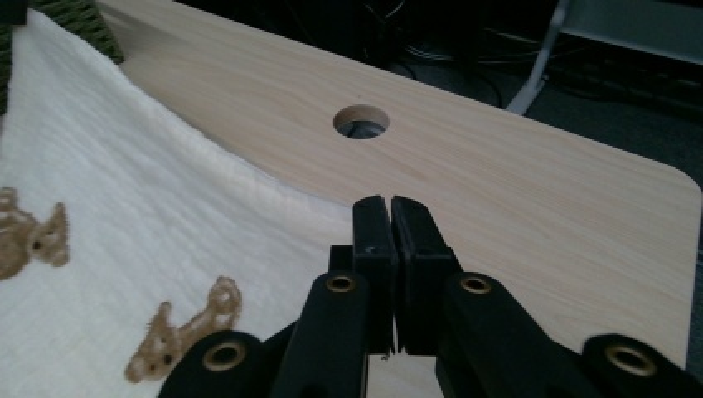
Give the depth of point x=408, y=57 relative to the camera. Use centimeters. Roughly 166.1 cm from the viewpoint.
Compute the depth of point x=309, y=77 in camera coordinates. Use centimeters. 37.0 cm, roughly.
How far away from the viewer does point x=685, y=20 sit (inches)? Roughly 45.2 in.
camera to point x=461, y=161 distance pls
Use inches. Point x=461, y=161 sits about 11.1 in away.
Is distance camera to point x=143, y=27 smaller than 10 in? no
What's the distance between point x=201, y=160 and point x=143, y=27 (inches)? Somewhere around 12.3 in.
